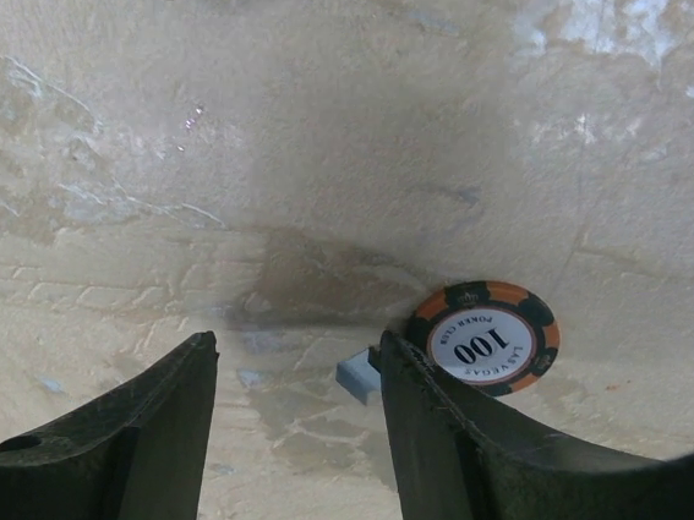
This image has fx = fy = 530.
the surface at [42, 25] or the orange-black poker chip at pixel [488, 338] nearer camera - The surface at [42, 25].
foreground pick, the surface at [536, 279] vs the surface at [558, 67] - The surface at [558, 67].
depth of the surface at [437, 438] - 89 mm.
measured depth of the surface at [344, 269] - 139 mm.
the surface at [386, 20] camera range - 106 mm.
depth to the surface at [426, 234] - 131 mm.
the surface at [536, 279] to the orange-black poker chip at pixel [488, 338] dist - 20 mm.
